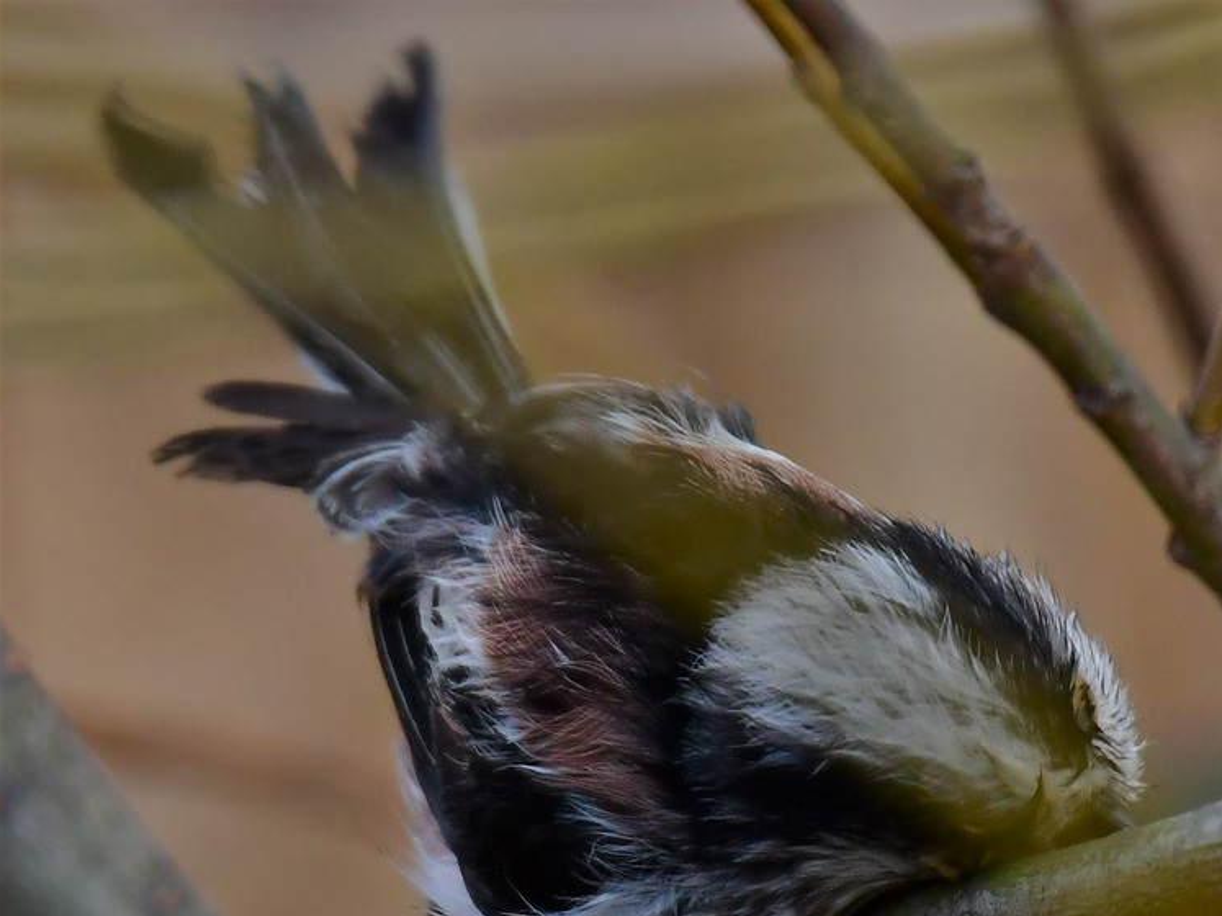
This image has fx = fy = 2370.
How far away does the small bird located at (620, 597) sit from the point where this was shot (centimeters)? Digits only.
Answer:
19.5
